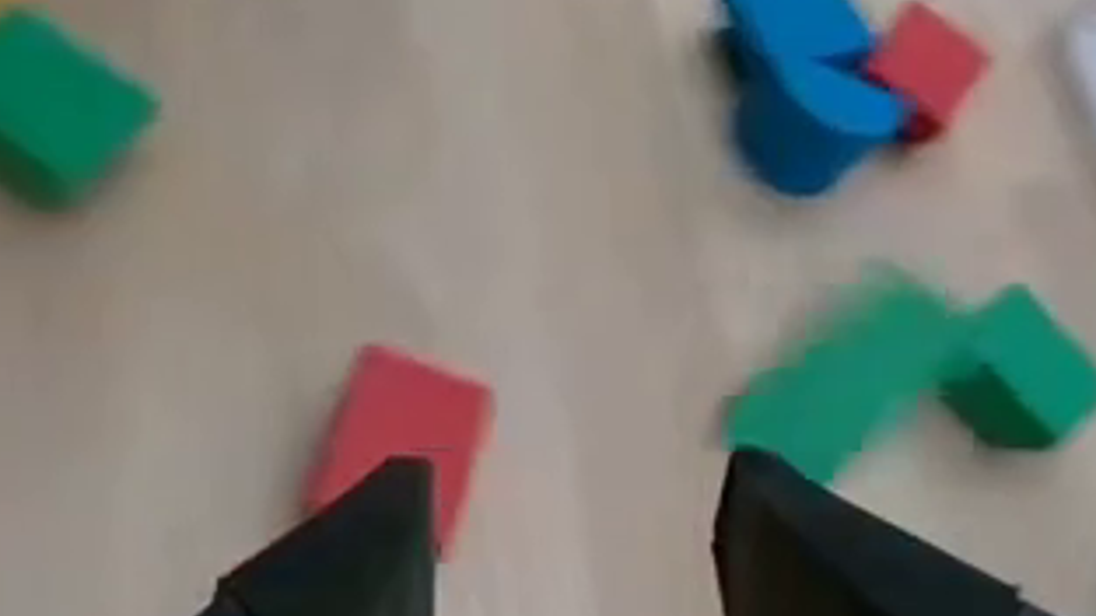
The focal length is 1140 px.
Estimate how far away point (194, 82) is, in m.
0.28
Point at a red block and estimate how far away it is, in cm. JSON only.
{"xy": [397, 428], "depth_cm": 23.0}
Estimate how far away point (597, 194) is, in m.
0.30
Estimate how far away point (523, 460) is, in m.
0.26
